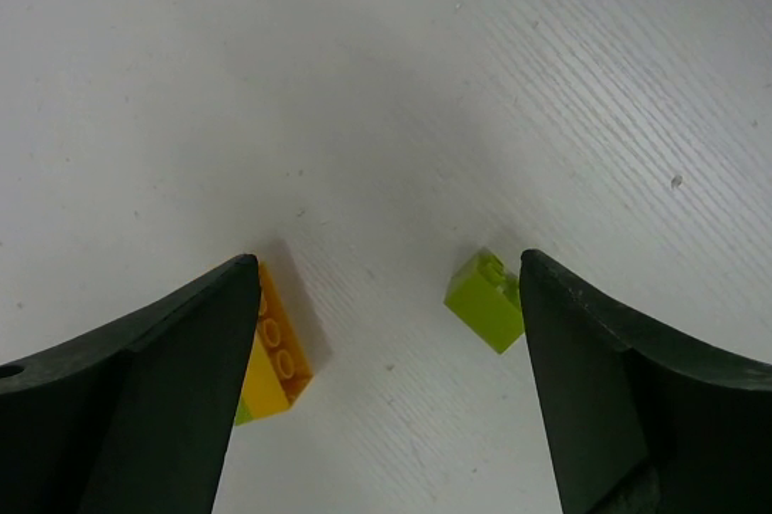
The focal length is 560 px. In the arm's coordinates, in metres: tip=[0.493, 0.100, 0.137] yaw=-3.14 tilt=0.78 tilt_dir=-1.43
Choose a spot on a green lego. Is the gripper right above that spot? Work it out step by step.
Green lego: pixel (483, 294)
Going straight down, the gripper lands at: (430, 210)
Offset right in the image ≈ 0.024 m
Offset up in the image ≈ -0.030 m
Image right, in the arm's axes = (cos(yaw), sin(yaw)) = (cos(-3.14), sin(-3.14)) = (-1.000, -0.002)
Image up, in the arm's axes = (-sin(yaw), cos(yaw)) = (0.002, -1.000)
Move = offset right * image right + offset up * image up = 0.024 * (-1.000, -0.002) + (-0.030) * (0.002, -1.000) = (-0.024, 0.030) m
Goal = tip + move = (0.493, 0.100) + (-0.024, 0.030) = (0.469, 0.130) m
Length of the move = sqrt((-0.024)^2 + 0.030^2) = 0.038 m
Lined up (within 0.02 m)? 0.038 >= 0.02, so no
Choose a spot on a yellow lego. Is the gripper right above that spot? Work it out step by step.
Yellow lego: pixel (278, 375)
Going straight down, the gripper lands at: (430, 210)
Offset right in the image ≈ -0.066 m
Offset up in the image ≈ -0.072 m
Image right, in the arm's axes = (cos(yaw), sin(yaw)) = (cos(-3.14), sin(-3.14)) = (-1.000, -0.002)
Image up, in the arm's axes = (-sin(yaw), cos(yaw)) = (0.002, -1.000)
Move = offset right * image right + offset up * image up = -0.066 * (-1.000, -0.002) + (-0.072) * (0.002, -1.000) = (0.066, 0.072) m
Goal = tip + move = (0.493, 0.100) + (0.066, 0.072) = (0.559, 0.172) m
Length of the move = sqrt(0.066^2 + 0.072^2) = 0.098 m
Lined up (within 0.02 m)? 0.098 >= 0.02, so no
